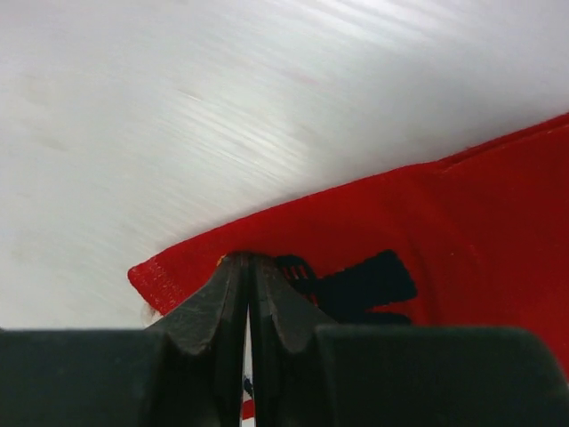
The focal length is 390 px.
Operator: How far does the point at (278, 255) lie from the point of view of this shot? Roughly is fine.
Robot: 14 centimetres.
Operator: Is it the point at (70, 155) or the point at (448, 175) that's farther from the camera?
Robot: The point at (70, 155).
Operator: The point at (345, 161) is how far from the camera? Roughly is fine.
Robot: 13 centimetres.
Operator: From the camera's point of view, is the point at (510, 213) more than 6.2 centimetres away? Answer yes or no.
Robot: Yes.
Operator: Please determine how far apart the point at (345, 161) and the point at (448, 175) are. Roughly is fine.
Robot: 3 centimetres.
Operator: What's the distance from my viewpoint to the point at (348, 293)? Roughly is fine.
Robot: 14 centimetres.
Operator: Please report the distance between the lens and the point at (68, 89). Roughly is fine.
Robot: 15 centimetres.
